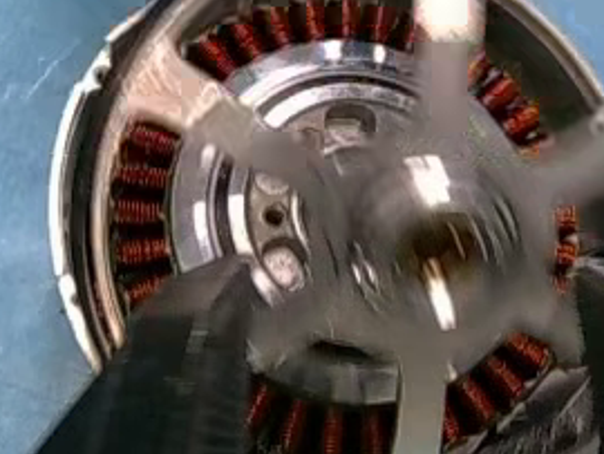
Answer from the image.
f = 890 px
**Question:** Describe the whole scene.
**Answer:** A round metal motor-like part with spokes fills most of the view, with a ring of reddish copper windings visible between the spokes. Dark gripper fingers reach in from the lower edges, and the surface behind is blue. Parts of the metal near the center look blurred.

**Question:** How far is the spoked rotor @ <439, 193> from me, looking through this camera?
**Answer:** 11 centimeters.

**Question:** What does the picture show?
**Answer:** It shows a close-up of a spoked metal motor part with copper windings, in front of a blue surface, with dark gripper fingers near the bottom.

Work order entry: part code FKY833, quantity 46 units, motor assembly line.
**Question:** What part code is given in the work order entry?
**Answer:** The part code is FKY833.

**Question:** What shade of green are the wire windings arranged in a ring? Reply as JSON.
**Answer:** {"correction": "The wire windings are not green", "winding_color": "reddish copper"}

